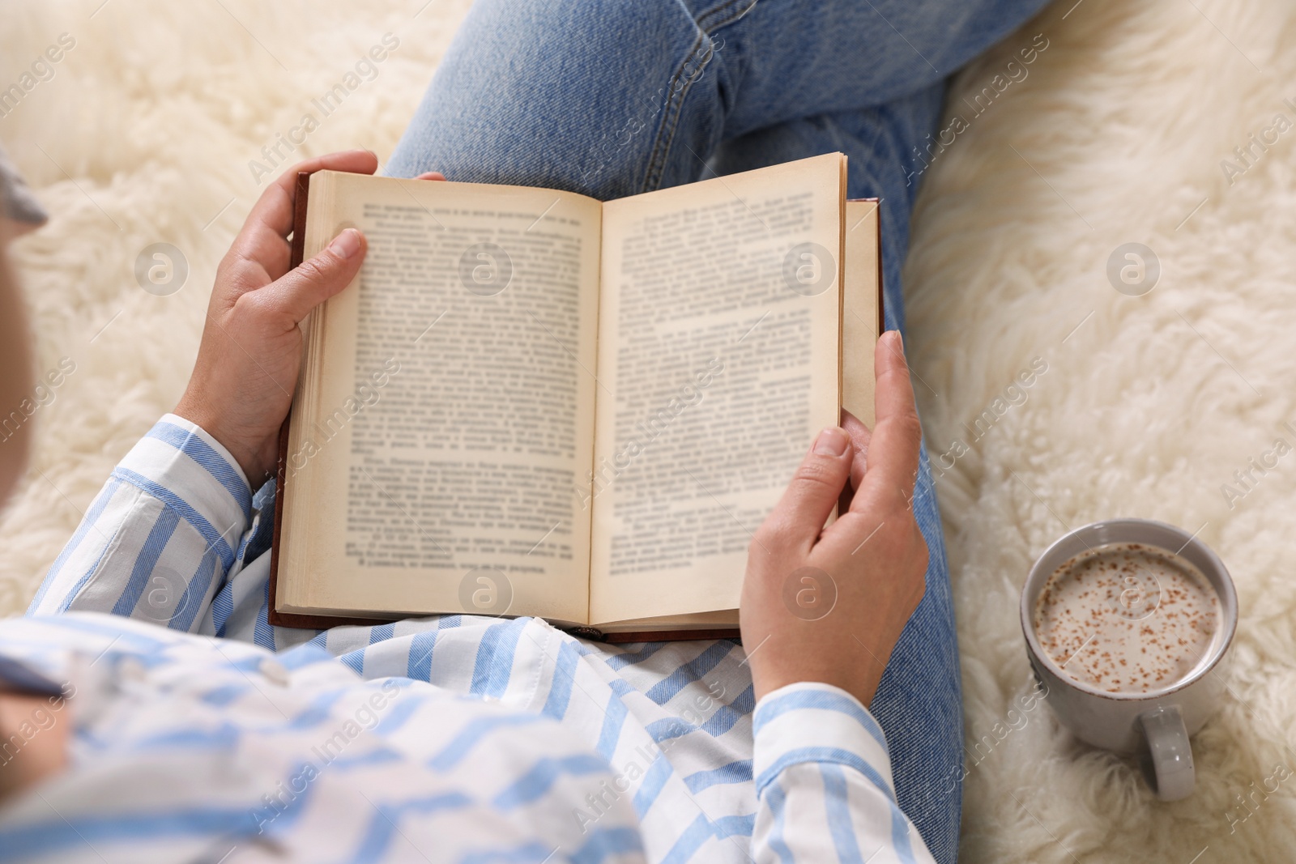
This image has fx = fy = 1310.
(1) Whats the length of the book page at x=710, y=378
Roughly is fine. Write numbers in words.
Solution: nineteen centimetres
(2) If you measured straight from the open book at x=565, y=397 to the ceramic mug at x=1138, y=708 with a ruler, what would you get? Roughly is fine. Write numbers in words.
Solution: twenty-seven centimetres
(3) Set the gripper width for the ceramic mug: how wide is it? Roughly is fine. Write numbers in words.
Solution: eight centimetres
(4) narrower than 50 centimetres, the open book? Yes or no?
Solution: yes
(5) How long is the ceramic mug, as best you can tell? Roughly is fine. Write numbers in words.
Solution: twelve centimetres
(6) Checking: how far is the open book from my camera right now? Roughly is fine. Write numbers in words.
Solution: fifty-six centimetres
